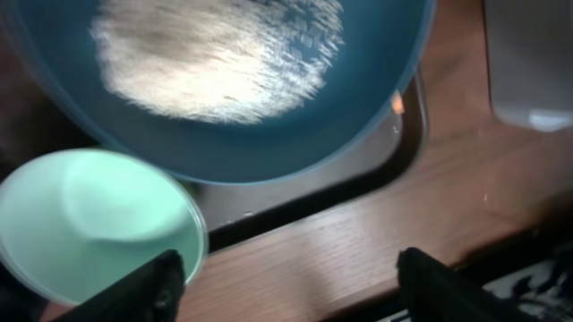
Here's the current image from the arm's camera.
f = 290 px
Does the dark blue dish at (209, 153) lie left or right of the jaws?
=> Left
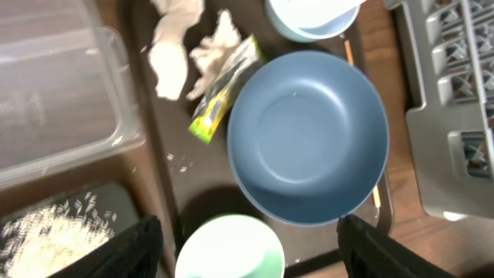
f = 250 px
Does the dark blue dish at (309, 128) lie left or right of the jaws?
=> Right
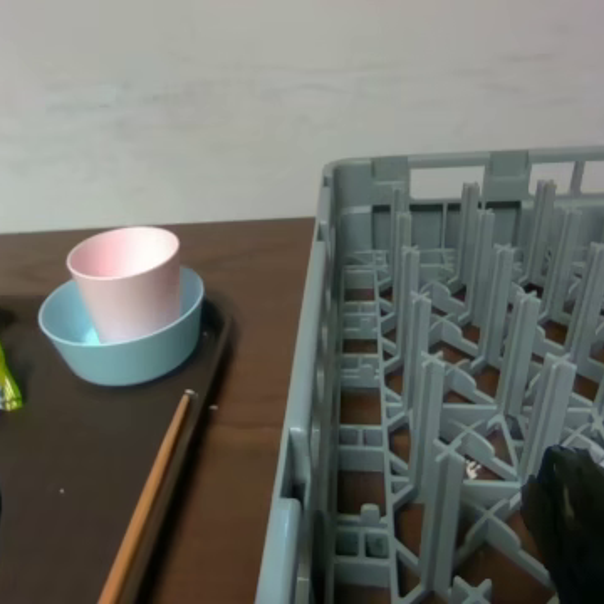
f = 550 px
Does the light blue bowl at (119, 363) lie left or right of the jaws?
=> Left
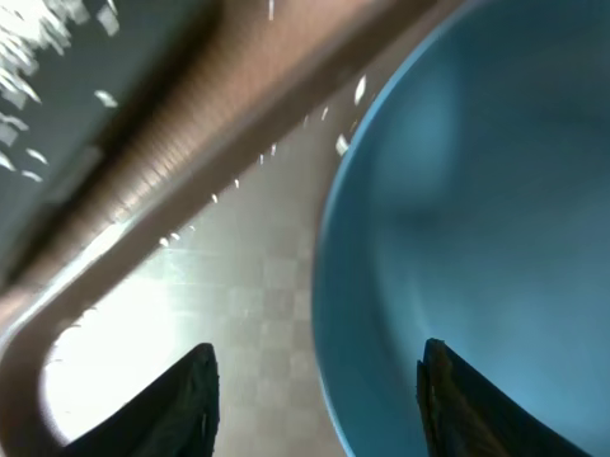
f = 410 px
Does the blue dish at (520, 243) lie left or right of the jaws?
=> Right
